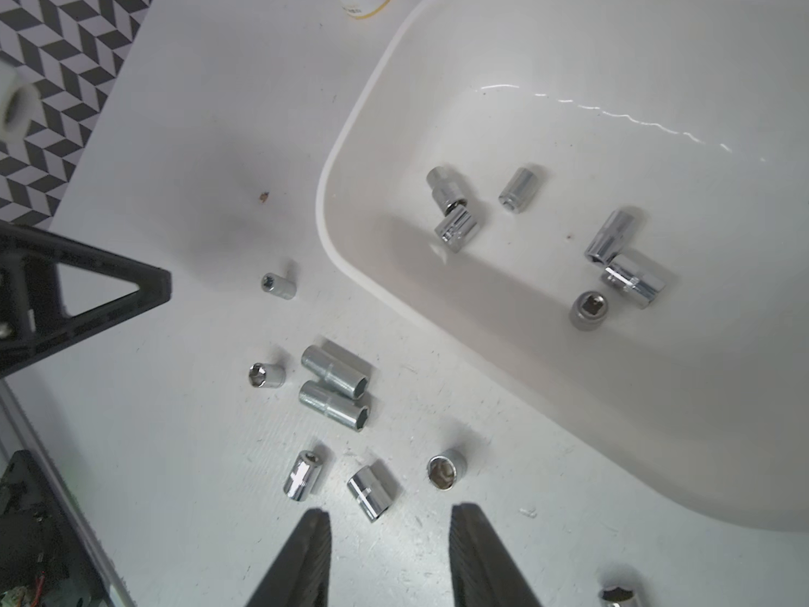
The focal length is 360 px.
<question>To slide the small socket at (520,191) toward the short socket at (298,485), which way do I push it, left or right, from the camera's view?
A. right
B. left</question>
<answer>B.</answer>
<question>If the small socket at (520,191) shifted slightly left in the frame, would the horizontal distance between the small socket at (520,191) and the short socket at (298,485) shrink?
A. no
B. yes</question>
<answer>B.</answer>
